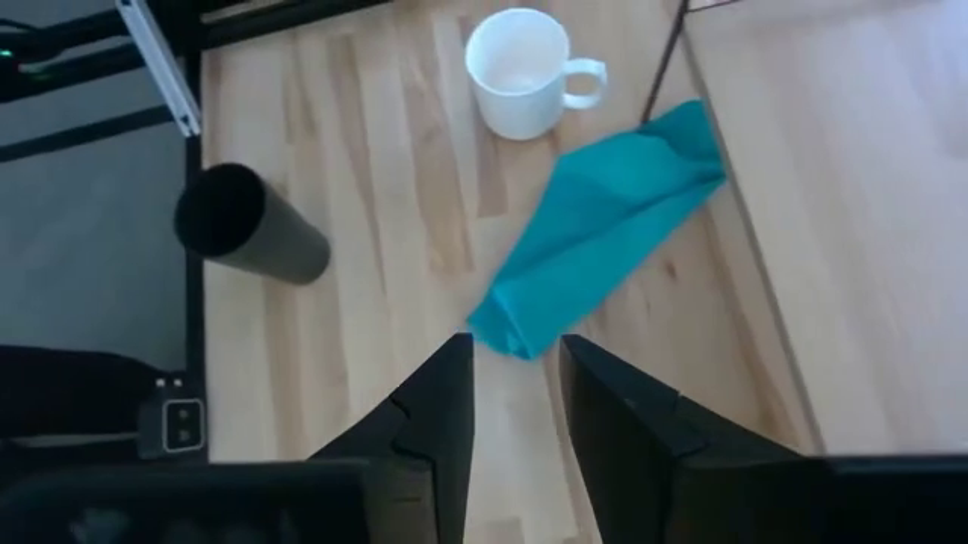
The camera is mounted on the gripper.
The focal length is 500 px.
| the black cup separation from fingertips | 0.389 m |
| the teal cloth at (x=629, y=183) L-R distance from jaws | right 0.122 m |
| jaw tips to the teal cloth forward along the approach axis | 0.348 m |
